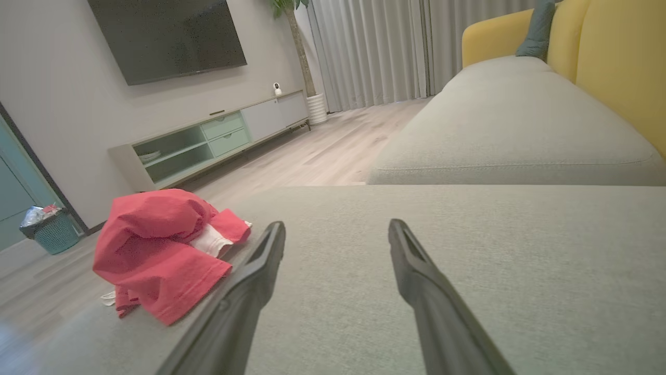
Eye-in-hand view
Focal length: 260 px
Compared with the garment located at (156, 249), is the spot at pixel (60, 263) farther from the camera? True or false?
True
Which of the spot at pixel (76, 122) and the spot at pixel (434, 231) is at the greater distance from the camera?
The spot at pixel (76, 122) is farther.
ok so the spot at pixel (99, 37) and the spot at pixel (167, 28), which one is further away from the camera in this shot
That would be the spot at pixel (167, 28).
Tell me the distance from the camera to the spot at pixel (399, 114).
About 2.79 metres from the camera.
